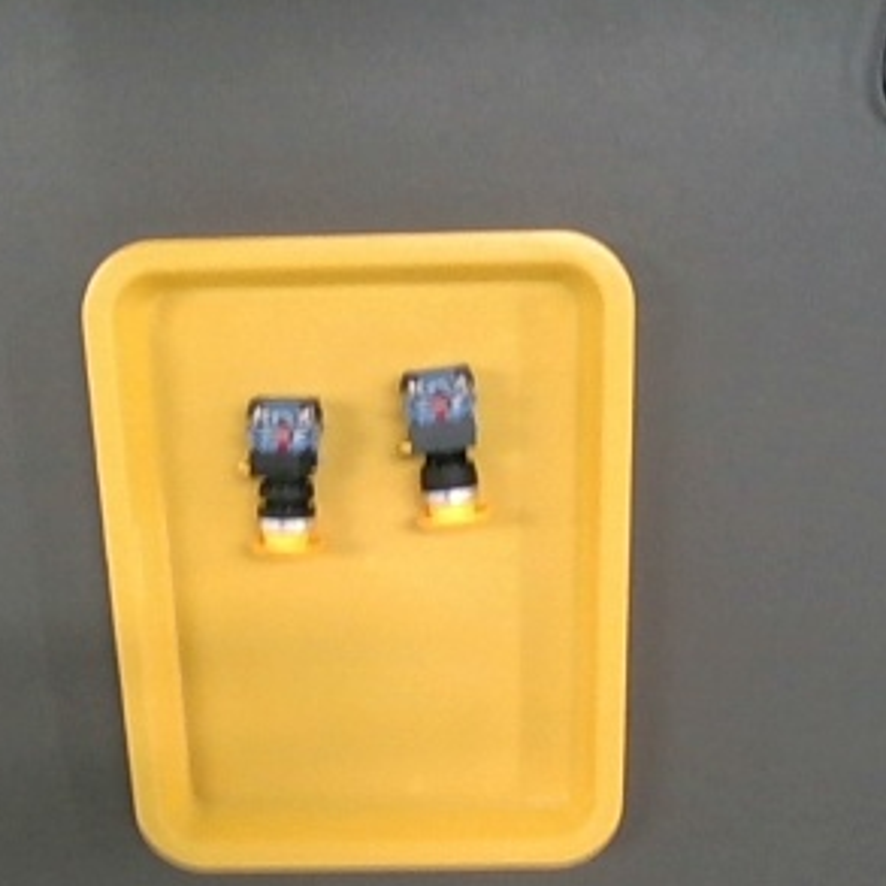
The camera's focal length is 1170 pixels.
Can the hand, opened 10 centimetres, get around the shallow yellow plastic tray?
no

